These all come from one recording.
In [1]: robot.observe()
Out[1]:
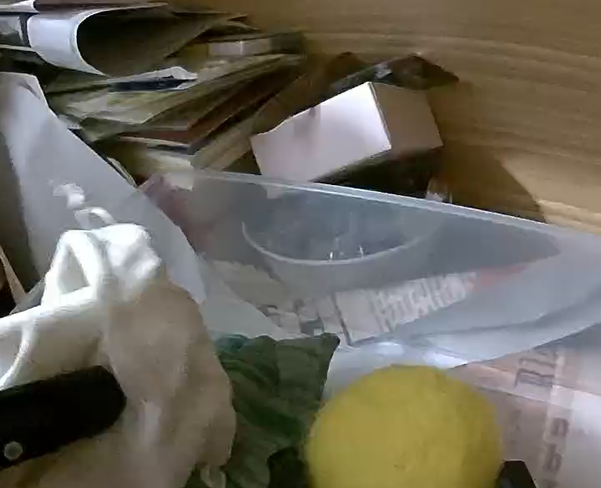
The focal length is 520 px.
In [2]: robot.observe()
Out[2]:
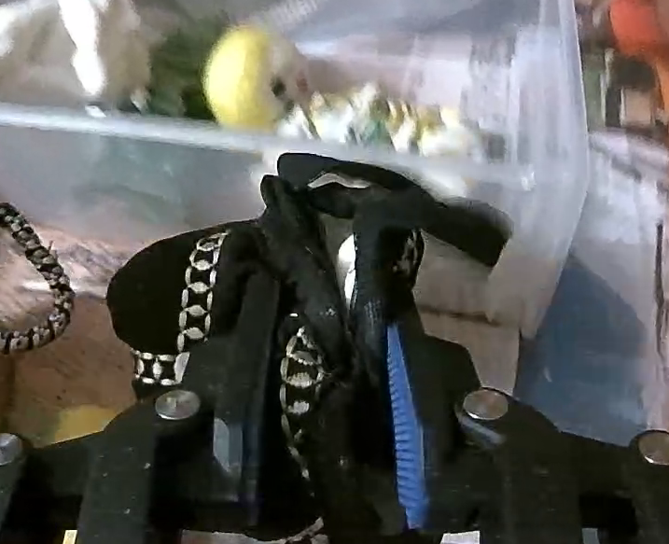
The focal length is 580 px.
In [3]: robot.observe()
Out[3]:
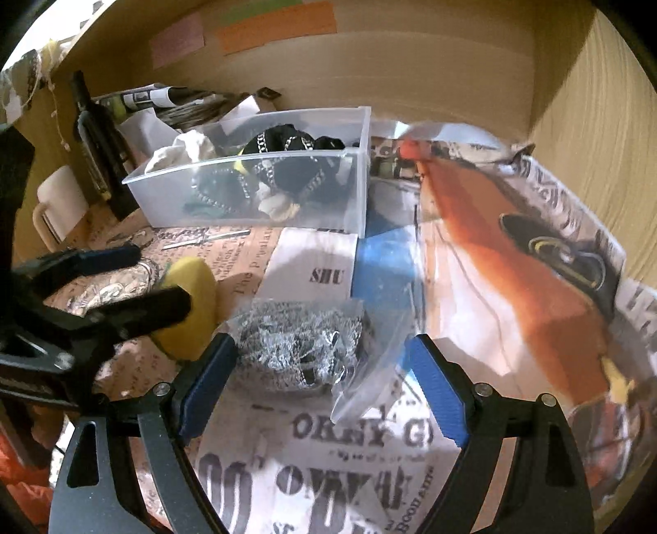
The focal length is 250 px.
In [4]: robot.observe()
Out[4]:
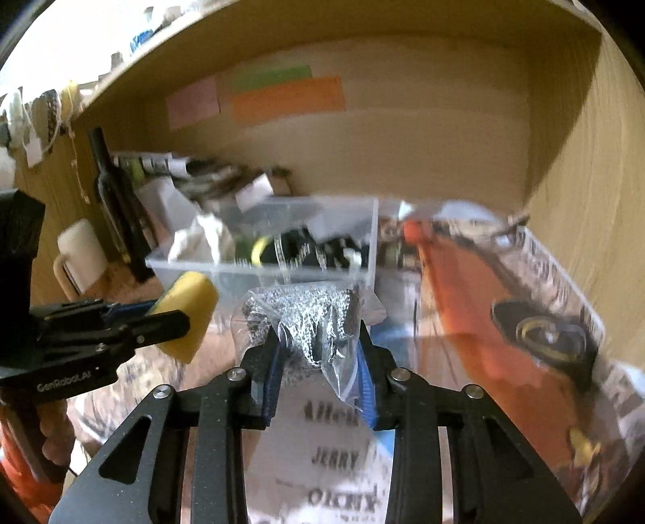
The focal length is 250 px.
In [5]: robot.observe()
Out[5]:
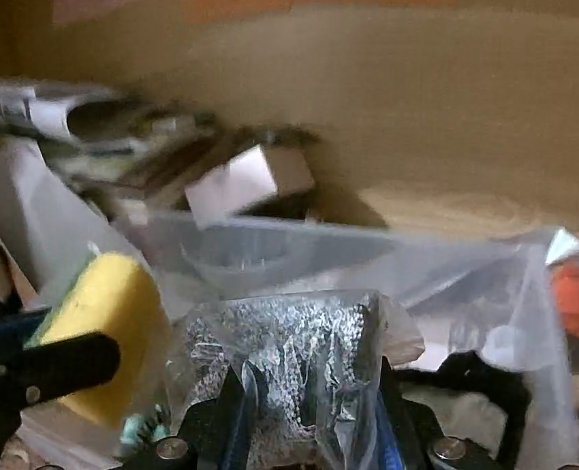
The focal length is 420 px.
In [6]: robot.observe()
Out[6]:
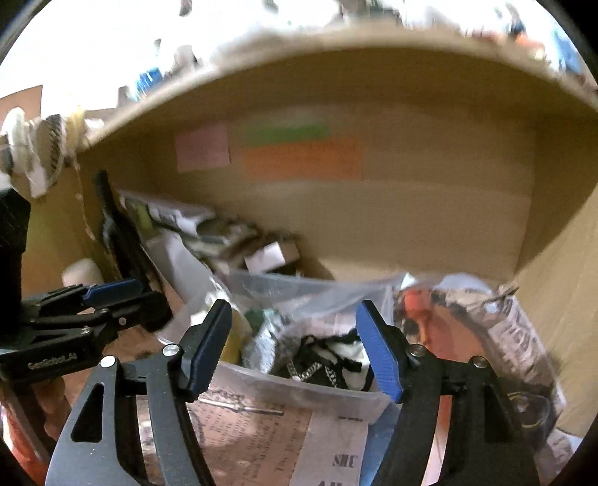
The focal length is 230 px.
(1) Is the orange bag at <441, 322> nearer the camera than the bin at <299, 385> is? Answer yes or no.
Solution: no
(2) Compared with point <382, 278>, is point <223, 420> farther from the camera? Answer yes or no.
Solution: no
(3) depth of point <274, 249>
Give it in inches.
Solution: 14.5 inches
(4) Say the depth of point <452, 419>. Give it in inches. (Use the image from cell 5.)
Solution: 5.8 inches
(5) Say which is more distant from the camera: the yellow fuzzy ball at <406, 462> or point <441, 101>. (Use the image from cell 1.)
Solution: point <441, 101>
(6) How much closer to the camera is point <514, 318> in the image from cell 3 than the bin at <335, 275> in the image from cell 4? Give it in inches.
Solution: 2.7 inches
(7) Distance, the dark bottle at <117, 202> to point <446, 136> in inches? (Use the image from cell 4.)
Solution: 20.8 inches
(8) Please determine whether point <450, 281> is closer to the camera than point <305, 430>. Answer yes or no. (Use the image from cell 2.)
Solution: no
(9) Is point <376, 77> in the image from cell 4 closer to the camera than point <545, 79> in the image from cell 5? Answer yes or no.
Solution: no
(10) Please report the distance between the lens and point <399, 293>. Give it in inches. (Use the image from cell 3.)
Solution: 6.2 inches
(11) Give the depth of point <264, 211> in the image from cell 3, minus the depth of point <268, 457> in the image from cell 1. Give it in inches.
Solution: 2.5 inches
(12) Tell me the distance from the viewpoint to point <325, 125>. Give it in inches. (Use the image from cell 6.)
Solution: 12.4 inches
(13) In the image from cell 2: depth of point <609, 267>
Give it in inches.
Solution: 7.7 inches
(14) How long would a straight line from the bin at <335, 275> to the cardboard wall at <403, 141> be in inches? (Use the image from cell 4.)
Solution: 10.9 inches
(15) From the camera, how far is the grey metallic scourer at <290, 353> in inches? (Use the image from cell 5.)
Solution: 4.4 inches
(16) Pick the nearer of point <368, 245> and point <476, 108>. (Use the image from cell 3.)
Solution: point <368, 245>
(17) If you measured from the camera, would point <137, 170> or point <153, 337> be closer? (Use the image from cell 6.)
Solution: point <153, 337>
